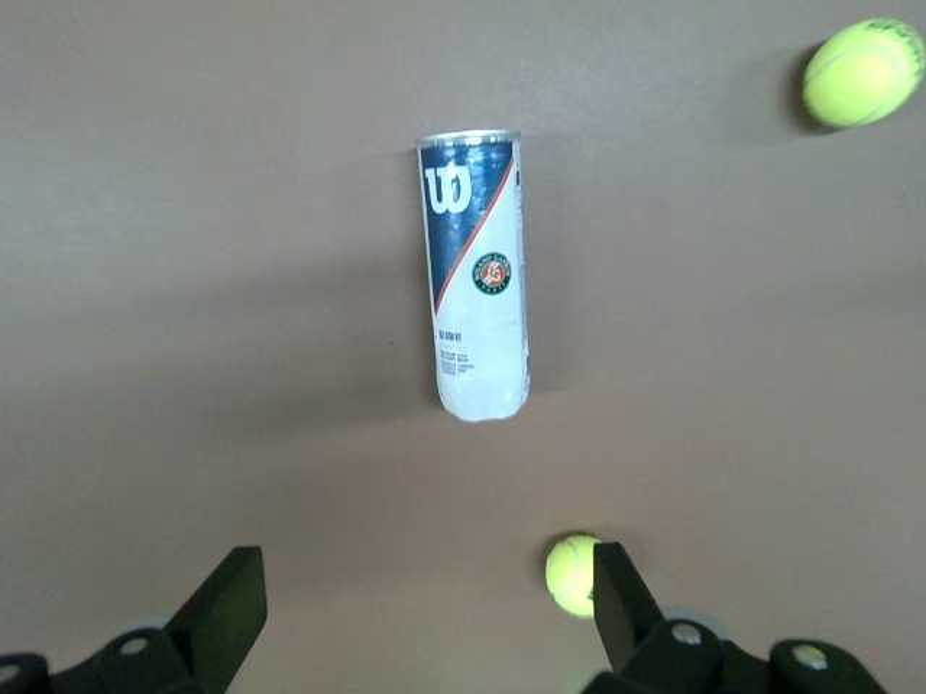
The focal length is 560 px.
Operator: In the photo, does the can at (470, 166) appear to the left of the hand?
Robot: no
Operator: Would the gripper still be short of the can after advancing 11 centimeters in the direction it points?
Robot: yes
Operator: Tell me whether the can is above or below the gripper axis in the wrist view, and how far. Answer in a sentence.
Robot: To bring the jaws onto the can vertically in the wrist view, the gripper should travel 15.4 centimeters up.
